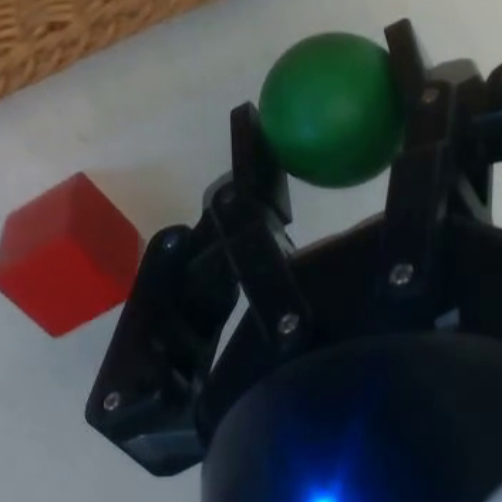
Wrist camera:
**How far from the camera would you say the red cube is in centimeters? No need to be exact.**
39

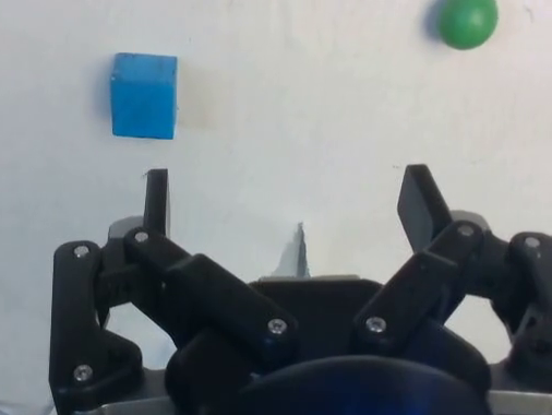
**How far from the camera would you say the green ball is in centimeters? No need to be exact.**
49

